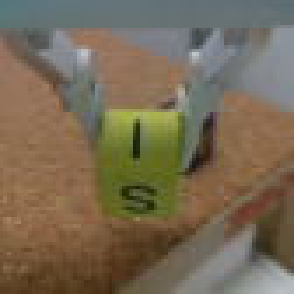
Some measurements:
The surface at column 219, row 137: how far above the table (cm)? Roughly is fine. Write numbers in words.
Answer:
Zero centimetres.
